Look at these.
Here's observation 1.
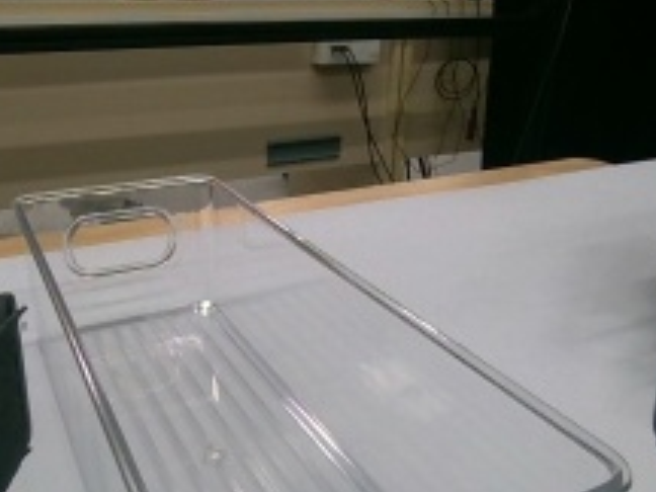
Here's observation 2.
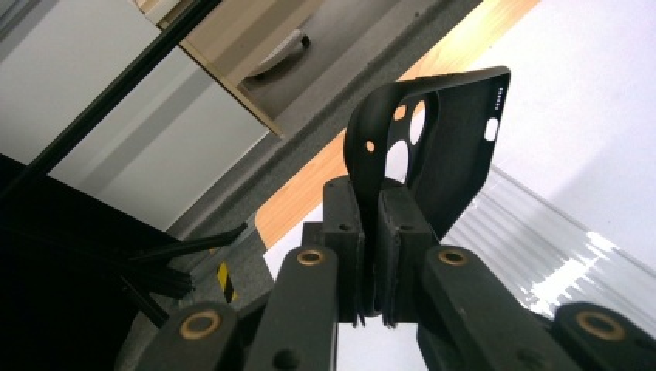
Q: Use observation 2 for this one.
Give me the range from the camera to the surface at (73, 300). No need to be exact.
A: About 110 cm.
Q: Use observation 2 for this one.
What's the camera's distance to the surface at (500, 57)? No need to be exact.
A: About 41 cm.
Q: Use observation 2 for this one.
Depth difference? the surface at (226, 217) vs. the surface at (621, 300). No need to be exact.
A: About 128 cm.
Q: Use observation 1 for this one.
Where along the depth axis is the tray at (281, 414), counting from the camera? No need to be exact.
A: About 28 cm.
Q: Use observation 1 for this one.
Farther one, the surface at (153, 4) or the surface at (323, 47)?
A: The surface at (323, 47).
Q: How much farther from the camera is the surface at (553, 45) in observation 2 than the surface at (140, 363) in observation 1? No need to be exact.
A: 8 cm.
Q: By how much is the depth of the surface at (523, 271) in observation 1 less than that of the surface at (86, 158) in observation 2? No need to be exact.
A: 79 cm.
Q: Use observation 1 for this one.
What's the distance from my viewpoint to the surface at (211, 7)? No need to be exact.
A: About 141 cm.
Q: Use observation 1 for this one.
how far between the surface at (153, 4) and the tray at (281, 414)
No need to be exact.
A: About 127 cm.
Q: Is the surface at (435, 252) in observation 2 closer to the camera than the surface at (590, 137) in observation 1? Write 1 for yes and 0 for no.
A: 1
